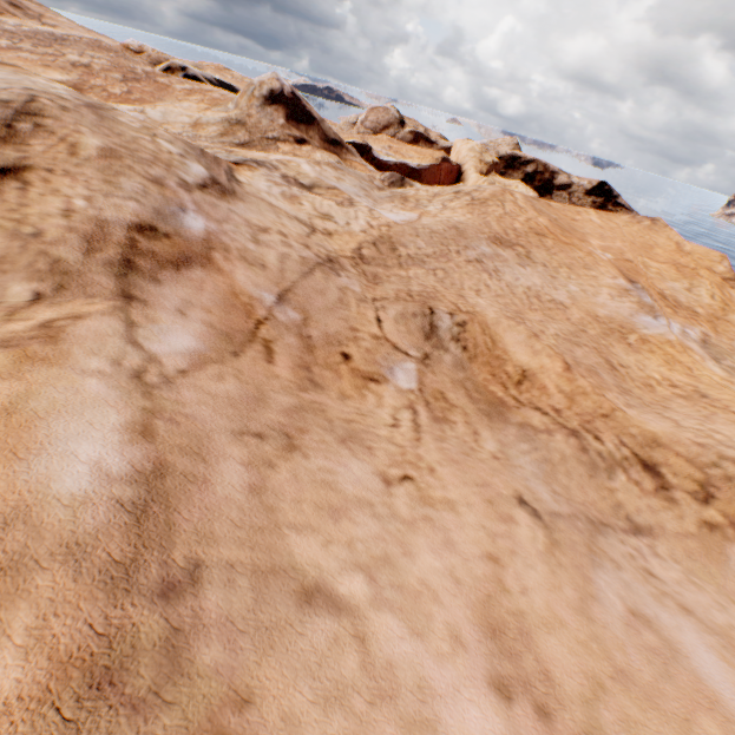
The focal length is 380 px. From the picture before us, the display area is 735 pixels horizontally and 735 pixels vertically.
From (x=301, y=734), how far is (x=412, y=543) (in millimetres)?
1344

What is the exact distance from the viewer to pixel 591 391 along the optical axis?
590cm

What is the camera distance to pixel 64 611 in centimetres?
142

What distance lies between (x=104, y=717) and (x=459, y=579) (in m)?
1.91

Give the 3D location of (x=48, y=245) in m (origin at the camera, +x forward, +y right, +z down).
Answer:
(3.48, -2.96, -1.13)

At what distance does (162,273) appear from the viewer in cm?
392

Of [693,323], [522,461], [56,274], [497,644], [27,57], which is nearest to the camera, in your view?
[497,644]

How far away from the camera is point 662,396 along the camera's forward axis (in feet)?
21.0

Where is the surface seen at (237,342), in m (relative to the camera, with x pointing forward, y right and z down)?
(3.97, -1.37, -0.26)

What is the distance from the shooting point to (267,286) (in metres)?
5.07

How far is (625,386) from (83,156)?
8600 millimetres

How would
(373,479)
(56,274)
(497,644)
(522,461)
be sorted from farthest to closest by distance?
(522,461) → (56,274) → (373,479) → (497,644)

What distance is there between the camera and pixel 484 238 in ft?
30.8

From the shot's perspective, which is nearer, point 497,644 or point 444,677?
point 444,677

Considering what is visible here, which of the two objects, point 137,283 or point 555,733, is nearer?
point 555,733

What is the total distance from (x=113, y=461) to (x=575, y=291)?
9213mm

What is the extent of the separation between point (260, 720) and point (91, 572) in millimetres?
863

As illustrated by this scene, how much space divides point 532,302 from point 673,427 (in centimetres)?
350

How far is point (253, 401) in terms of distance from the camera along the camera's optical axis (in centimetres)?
323

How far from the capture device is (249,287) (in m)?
4.77

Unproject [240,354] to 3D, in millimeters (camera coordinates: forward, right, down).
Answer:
(3835, -1298, -135)

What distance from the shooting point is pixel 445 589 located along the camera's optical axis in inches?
90.2

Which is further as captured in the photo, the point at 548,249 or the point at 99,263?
the point at 548,249
